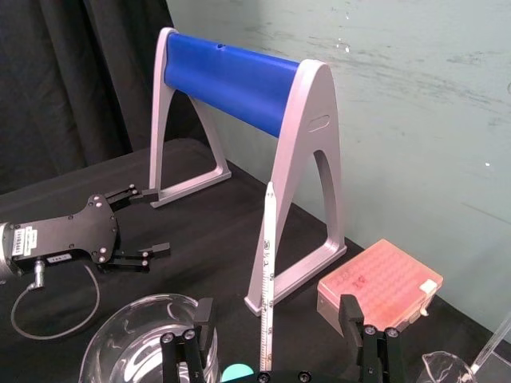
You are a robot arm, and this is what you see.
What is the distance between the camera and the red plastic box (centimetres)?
33.8cm
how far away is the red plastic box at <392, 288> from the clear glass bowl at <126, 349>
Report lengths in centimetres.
26.8cm
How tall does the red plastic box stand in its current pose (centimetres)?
5.4cm
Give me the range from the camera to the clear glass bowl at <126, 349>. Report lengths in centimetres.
26.1cm
